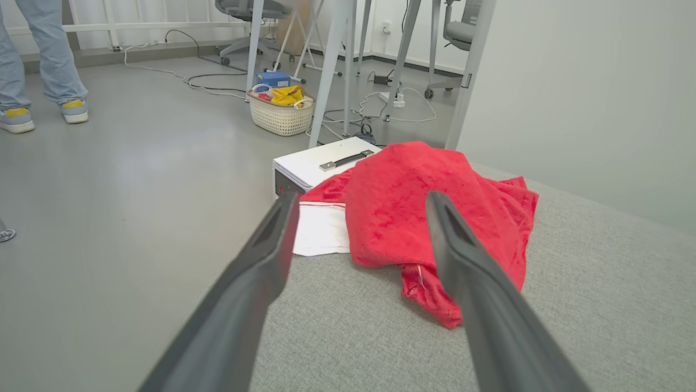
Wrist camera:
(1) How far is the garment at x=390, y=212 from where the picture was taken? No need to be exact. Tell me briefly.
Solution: The camera is 315 mm from the garment at x=390, y=212.
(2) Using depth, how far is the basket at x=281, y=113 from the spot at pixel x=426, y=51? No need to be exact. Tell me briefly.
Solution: Just about 2121 mm.
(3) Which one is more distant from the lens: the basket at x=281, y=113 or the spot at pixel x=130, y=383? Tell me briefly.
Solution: The more distant is the basket at x=281, y=113.
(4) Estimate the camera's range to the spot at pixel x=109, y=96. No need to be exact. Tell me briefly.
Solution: Its depth is about 1771 mm.
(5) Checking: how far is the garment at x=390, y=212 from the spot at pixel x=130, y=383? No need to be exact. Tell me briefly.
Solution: Straight line: 578 mm.
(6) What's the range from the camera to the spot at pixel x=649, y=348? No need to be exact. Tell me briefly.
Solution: Depth: 256 mm.
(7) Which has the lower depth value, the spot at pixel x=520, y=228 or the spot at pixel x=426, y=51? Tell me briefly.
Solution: That would be the spot at pixel x=520, y=228.
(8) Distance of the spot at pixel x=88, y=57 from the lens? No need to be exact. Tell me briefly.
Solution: I'd say 2159 mm.
